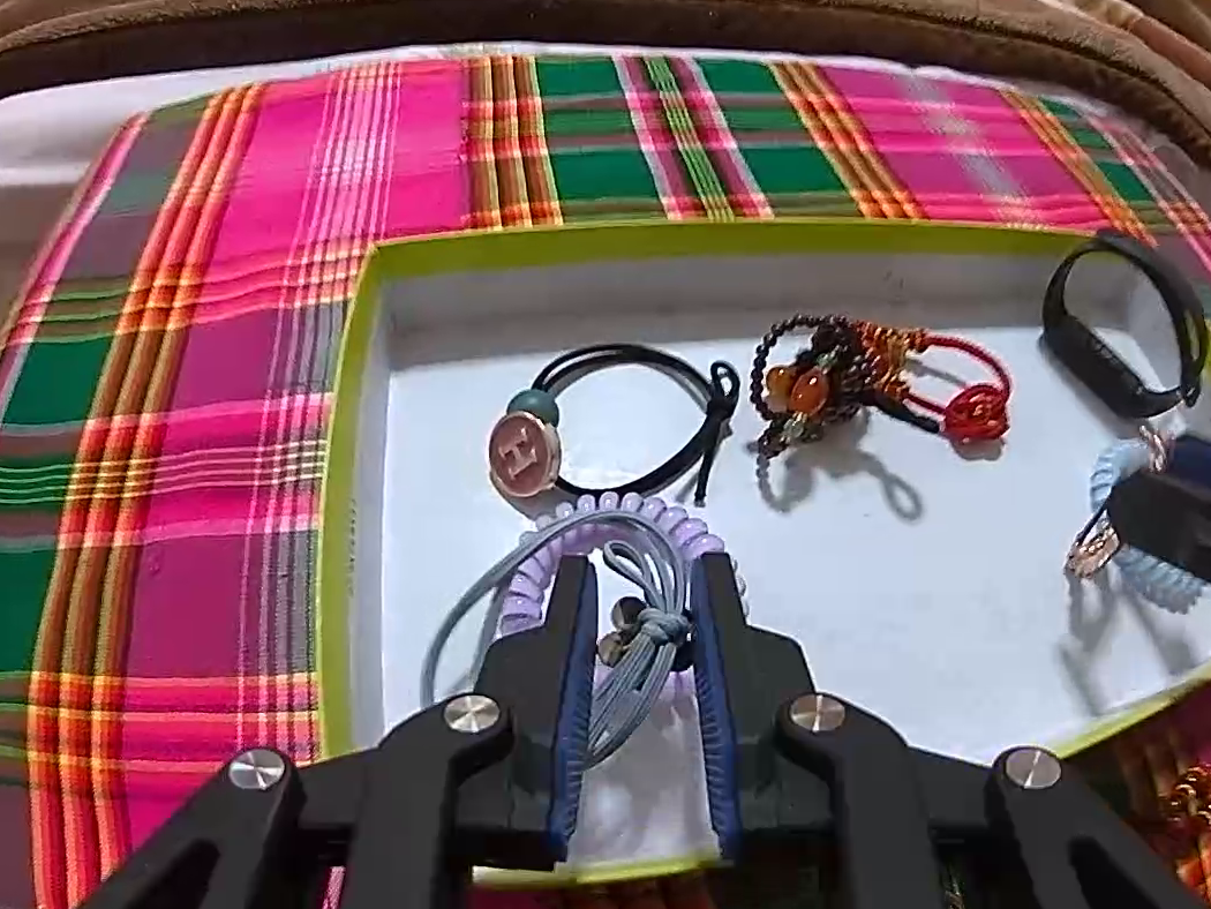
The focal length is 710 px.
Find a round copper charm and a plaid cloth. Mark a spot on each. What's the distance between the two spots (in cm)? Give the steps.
Round copper charm: pixel (525, 451), depth ≈ 16.4 cm
Plaid cloth: pixel (115, 580), depth ≈ 14.0 cm
Difference in the image plane ≈ 11.2 cm
Depth difference = 16.4 - 14.0 = 2.4 cm
Straight-line distance = sqrt(difference in the image plane^2 + depth difference^2) = sqrt(11.2^2 + 2.4^2) = 11.5 cm
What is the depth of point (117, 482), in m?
0.157
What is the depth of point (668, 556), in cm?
13.4
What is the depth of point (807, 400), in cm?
16.7
